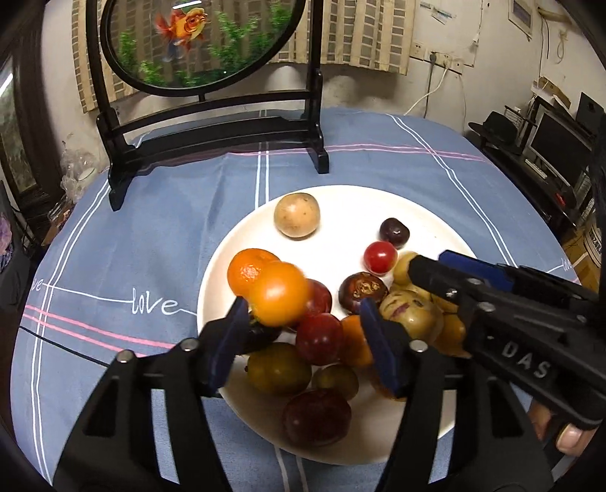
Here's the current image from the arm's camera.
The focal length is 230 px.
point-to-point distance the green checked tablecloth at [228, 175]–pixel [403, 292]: Not visible.
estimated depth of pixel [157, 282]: 18.7 centimeters.
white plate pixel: [341, 197]
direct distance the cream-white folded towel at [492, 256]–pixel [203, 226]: Can't see any cream-white folded towel.
